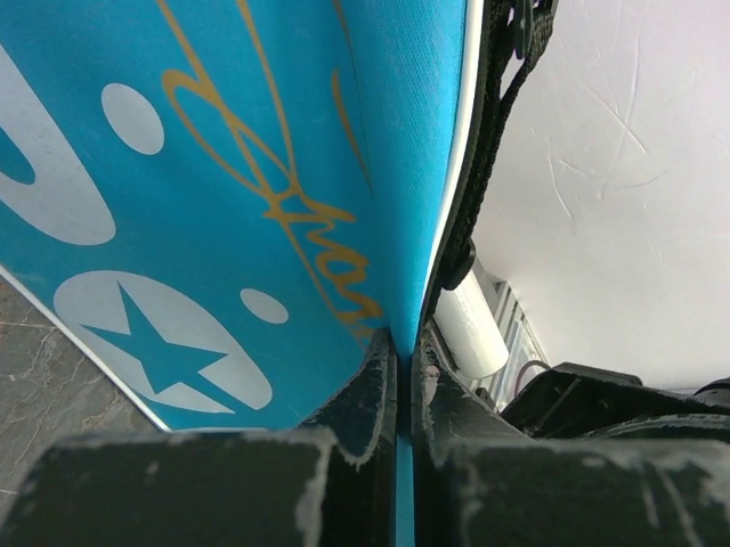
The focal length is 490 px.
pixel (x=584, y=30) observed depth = 51.7 centimetres.
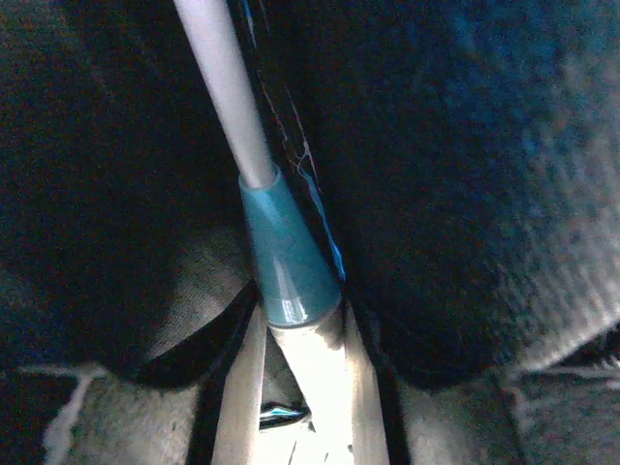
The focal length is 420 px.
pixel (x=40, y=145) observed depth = 9.8 centimetres.
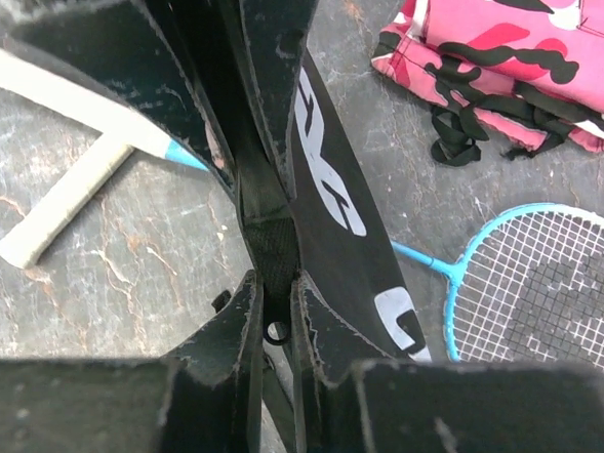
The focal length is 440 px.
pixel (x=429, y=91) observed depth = 38.7 centimetres.
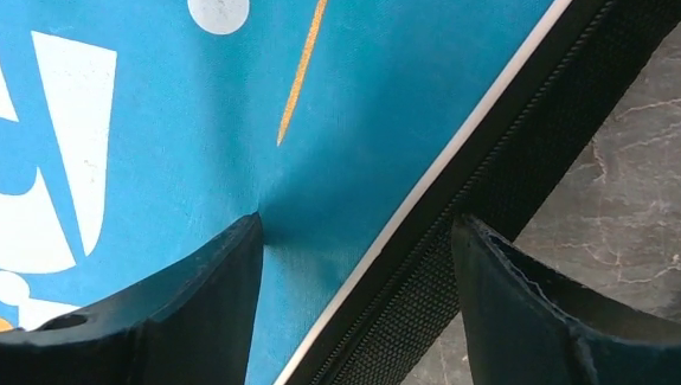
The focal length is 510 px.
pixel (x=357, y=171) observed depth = 13.8 centimetres.
